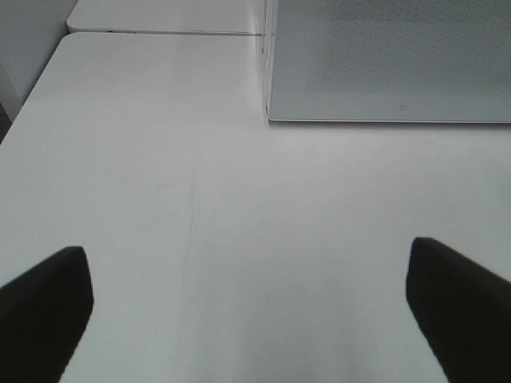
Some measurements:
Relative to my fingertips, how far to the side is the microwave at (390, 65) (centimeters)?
16.4 centimeters to the right
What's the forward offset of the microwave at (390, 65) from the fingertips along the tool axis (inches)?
14.7 inches
